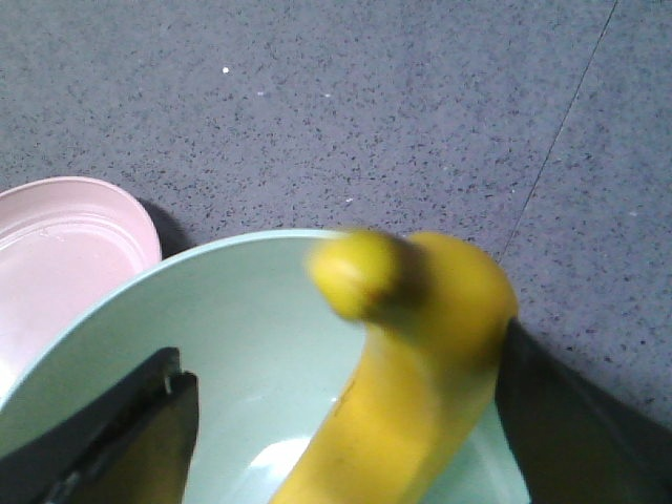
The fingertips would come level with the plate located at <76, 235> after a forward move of 8.6 inches.
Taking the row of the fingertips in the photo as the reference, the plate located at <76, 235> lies above it.
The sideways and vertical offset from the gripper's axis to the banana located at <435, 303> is 0.8 inches to the right and 0.7 inches up.
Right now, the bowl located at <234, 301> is 4.1 inches from the gripper tips.
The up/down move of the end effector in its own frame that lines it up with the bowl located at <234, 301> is 1.1 inches down.
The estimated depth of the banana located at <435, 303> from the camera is 4.5 inches.
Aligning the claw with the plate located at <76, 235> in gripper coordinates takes 6.8 inches to the left and 1.8 inches down.
